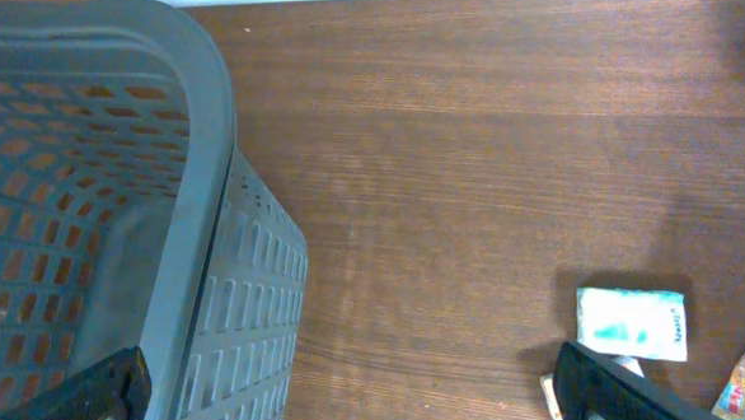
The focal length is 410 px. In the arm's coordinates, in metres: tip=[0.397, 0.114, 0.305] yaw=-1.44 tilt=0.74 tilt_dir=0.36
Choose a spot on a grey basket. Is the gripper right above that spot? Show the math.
Grey basket: pixel (126, 241)
Going straight down, the gripper lands at: (421, 339)
Offset right in the picture: about -0.306 m
Offset up in the picture: about 0.098 m
Picture right, in the arm's axes = (cos(yaw), sin(yaw)) = (cos(-1.44), sin(-1.44)) = (0.130, -0.991)
Picture up, in the arm's axes = (-sin(yaw), cos(yaw)) = (0.991, 0.130)
Move = offset right * picture right + offset up * picture up = -0.306 * (0.130, -0.991) + 0.098 * (0.991, 0.130) = (0.057, 0.316) m
New position = tip + move = (0.397, 0.114) + (0.057, 0.316) = (0.454, 0.430) m
Distance to move = sqrt(0.057^2 + 0.316^2) = 0.321 m
Lined up (within 0.02 m)? 0.321 >= 0.02, so no
